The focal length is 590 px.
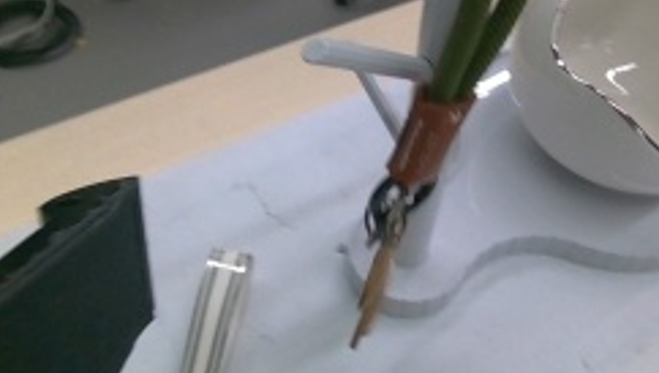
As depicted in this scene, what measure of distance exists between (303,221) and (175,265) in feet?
0.220

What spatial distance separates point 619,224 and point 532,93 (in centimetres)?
8.5

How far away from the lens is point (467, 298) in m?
0.287

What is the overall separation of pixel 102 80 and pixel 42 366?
134.0 cm

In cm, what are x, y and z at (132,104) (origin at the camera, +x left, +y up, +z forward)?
(12.6, 5.3, 38.8)

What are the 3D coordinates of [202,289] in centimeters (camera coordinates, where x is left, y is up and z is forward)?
(5.7, -4.7, 27.4)

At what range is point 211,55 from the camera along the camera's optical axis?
1.351 meters

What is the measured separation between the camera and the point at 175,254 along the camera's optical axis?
30.0 cm

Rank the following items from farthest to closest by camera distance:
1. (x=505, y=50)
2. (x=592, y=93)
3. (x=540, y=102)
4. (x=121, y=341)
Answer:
1. (x=505, y=50)
2. (x=540, y=102)
3. (x=592, y=93)
4. (x=121, y=341)

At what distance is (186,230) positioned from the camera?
30.9cm

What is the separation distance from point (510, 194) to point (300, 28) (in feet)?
3.893

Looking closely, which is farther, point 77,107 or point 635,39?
point 77,107

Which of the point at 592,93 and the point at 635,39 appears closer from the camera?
the point at 592,93

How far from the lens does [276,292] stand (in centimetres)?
28.8

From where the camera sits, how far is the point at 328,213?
1.035 ft

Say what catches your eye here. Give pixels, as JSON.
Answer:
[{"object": "small wooden tag", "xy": [377, 292]}]

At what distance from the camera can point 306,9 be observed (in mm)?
1461

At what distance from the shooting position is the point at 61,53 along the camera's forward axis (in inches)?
52.94
